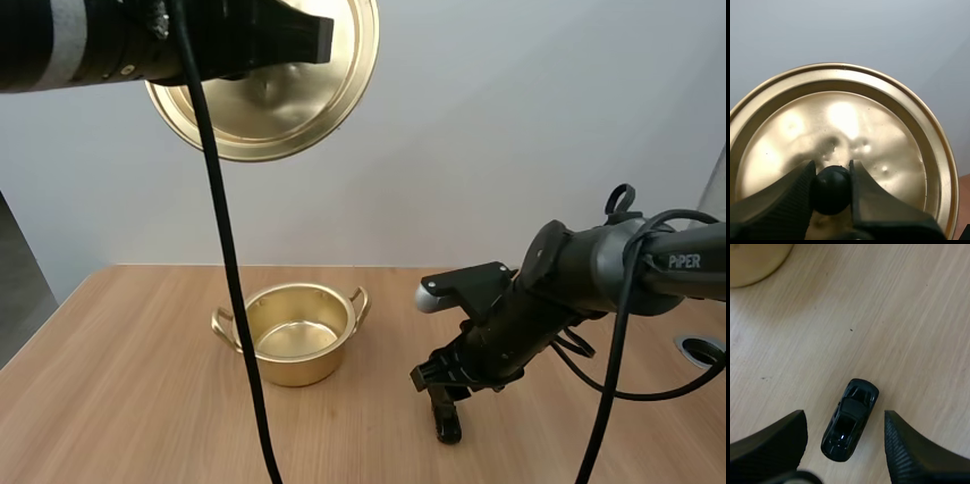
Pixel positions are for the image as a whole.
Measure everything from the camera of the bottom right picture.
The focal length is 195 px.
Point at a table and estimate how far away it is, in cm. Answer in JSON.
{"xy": [946, 319], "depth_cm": 17.1}
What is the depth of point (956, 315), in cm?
17.0
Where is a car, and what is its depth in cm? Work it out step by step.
Position in the image: (850, 421)
Edge pixels: (831, 459), (867, 381)
Size in pixels = sqrt((867 - 831)^2 + (459 - 381)^2) = 86 px
Physical size ≈ 6.6 cm
Distance from the camera = focal length * physical size / size in pixels = 195 * 6.6 / 86 = 15.0 cm
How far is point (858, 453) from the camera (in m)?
0.166
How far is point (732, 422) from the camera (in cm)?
18.1
